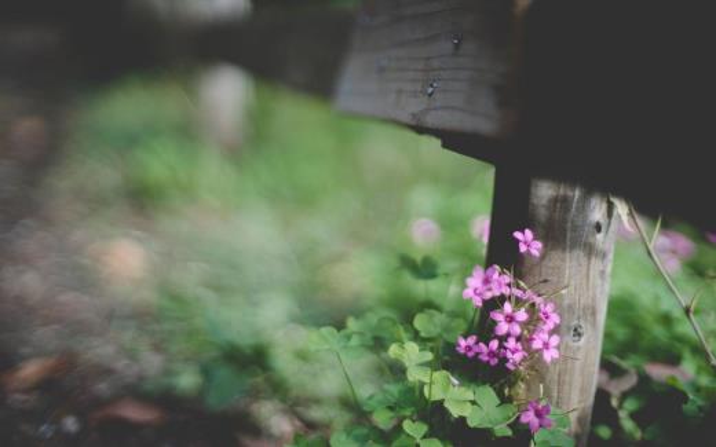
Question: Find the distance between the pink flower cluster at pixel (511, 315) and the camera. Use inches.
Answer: 26.3 in

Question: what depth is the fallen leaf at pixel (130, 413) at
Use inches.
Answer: 32.4 in

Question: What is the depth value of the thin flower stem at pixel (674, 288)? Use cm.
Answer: 71.0 cm

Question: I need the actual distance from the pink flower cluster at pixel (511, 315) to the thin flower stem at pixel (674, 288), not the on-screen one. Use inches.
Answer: 6.7 in

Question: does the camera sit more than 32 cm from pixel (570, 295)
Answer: Yes

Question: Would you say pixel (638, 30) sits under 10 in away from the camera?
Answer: No

